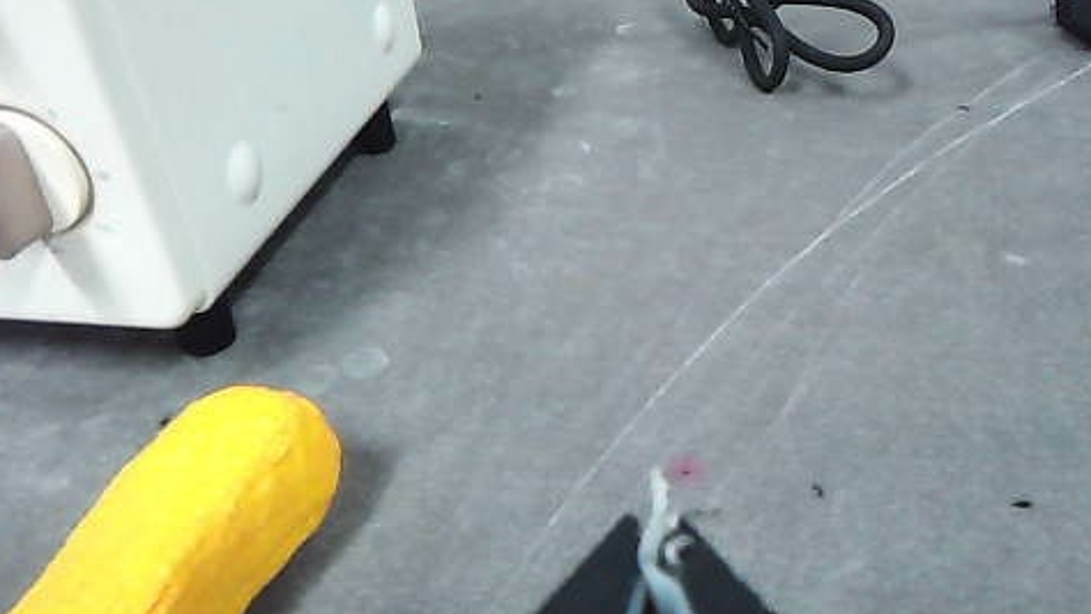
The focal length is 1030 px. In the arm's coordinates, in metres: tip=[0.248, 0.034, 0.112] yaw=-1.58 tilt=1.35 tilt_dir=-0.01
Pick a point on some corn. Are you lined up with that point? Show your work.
Corn: pixel (120, 596)
Going straight down, the gripper lands: below the image
Gap right in the image ≈ -0.112 m
Gap up in the image ≈ 0.054 m
Image right, in the arm's axes = (cos(yaw), sin(yaw)) = (cos(-1.58), sin(-1.58)) = (-0.009, -1.000)
Image up, in the arm's axes = (-sin(yaw), cos(yaw)) = (1.000, -0.009)
Move = gap right · image right + gap up · image up = -0.112 · (-0.009, -1.000) + 0.054 · (1.000, -0.009) = (0.055, 0.112) m
New position = tip + move = (0.248, 0.034) + (0.055, 0.112) = (0.303, 0.146) m
Length of the move = √(0.055² + 0.112²) = 0.125 m
Lined up (within 0.02 m)? 0.125 ≥ 0.02, so no
